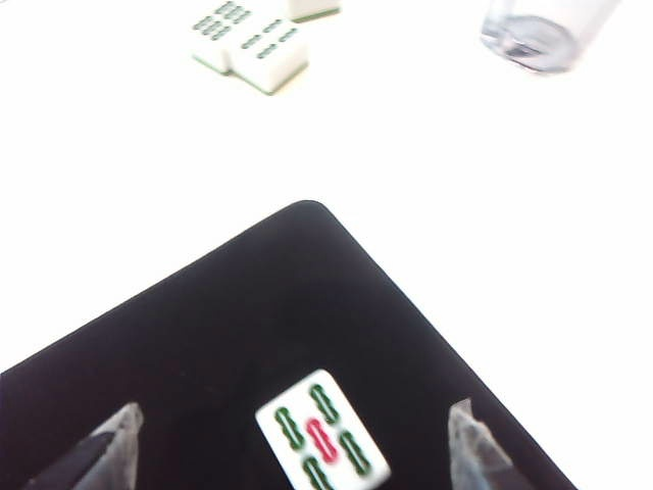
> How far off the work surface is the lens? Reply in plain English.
The camera is 214 mm above the work surface.
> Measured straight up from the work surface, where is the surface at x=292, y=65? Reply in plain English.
Relative to the work surface, the height of the surface at x=292, y=65 is 15 mm.
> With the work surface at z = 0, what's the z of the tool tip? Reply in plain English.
To bring its tips level with the work surface, the hand must descend 113 mm.
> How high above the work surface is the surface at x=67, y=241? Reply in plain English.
The surface at x=67, y=241 is 0 mm above the work surface.
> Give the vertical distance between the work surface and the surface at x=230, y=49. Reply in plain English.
The surface at x=230, y=49 is 22 mm above the work surface.
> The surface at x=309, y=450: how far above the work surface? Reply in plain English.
Measured up from the work surface, the surface at x=309, y=450 is at 24 mm.
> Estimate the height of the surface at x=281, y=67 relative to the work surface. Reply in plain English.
Measured up from the work surface, the surface at x=281, y=67 is at 18 mm.
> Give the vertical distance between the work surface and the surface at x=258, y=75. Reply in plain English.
The surface at x=258, y=75 is 16 mm above the work surface.
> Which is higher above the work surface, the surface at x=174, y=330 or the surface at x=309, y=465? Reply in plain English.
Of the surface at x=174, y=330 and the surface at x=309, y=465, the surface at x=309, y=465 is higher.
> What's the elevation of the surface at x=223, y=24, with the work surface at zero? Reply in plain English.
The surface at x=223, y=24 is 22 mm above the work surface.
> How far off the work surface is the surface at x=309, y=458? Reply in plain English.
Relative to the work surface, the height of the surface at x=309, y=458 is 24 mm.
